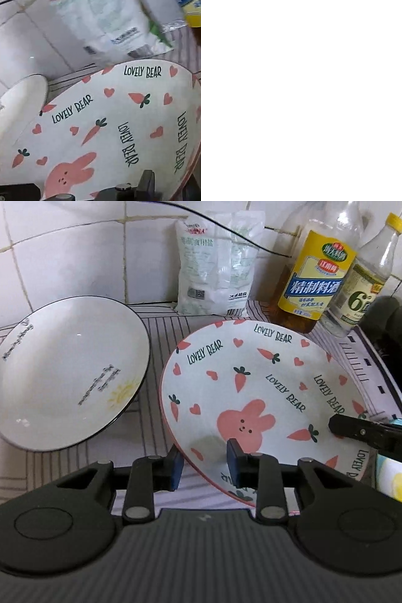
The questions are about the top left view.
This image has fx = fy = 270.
Please determine how far apart the surface at (69, 154) and the surface at (132, 103) are.
Answer: It comes to 7.0 cm.
Range to the surface at (132, 103)?
Answer: I'd say 21.9 cm.
Estimate depth: the surface at (128, 89).
Answer: Roughly 22.6 cm.
what is distance of the surface at (96, 116) to the camera
Answer: It's 23.7 cm away.
